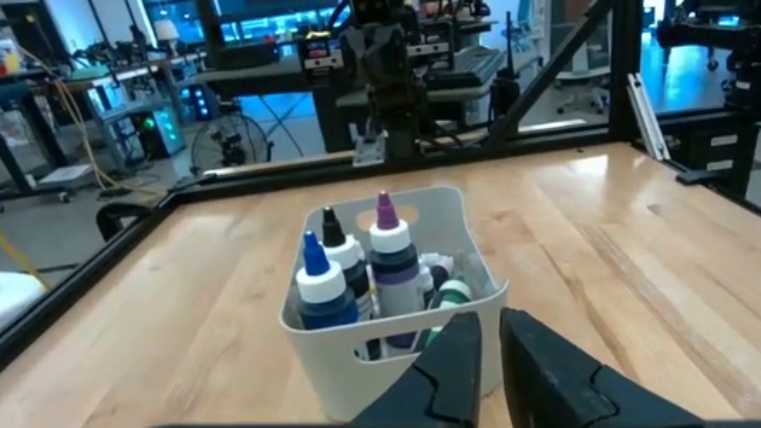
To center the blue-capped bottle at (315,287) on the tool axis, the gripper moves 8.3 cm left and 6.0 cm down.
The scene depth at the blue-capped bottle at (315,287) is 26.4 cm.
